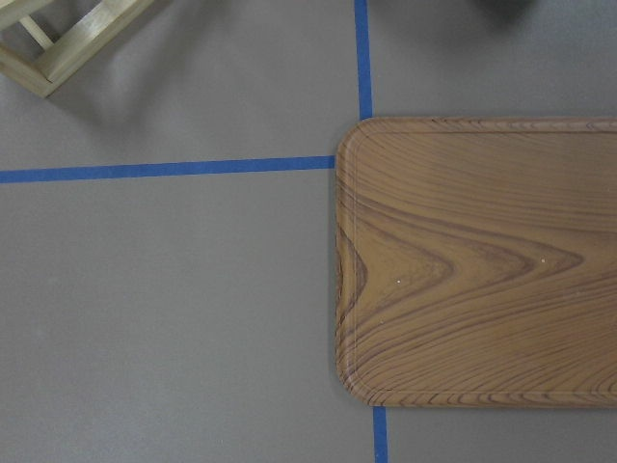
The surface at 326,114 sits 0.35 m from the camera.
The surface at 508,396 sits 0.33 m from the camera.
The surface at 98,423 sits 0.34 m from the camera.
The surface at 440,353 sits 0.33 m from the camera.
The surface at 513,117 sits 0.34 m from the camera.
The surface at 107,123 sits 0.35 m from the camera.
